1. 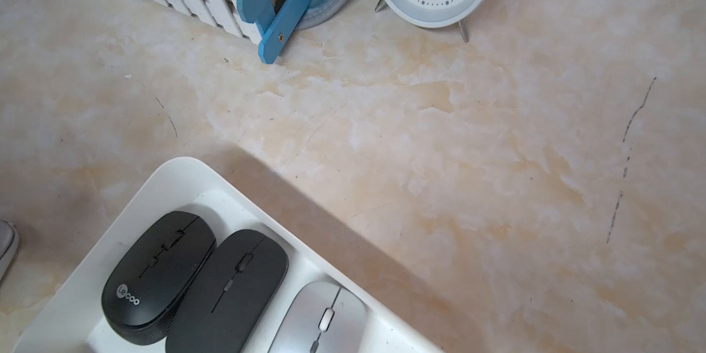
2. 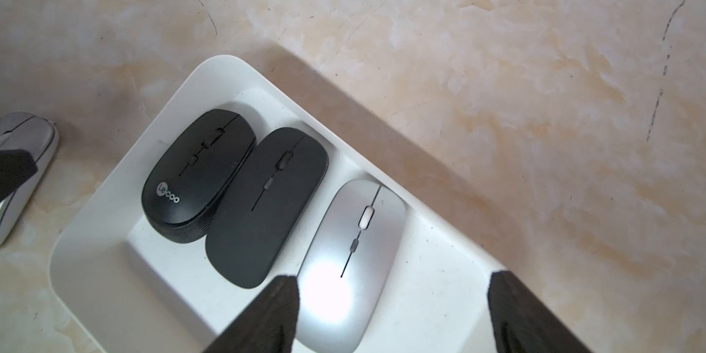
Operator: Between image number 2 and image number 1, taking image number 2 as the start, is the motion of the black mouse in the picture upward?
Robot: no
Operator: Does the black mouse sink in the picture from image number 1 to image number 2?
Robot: no
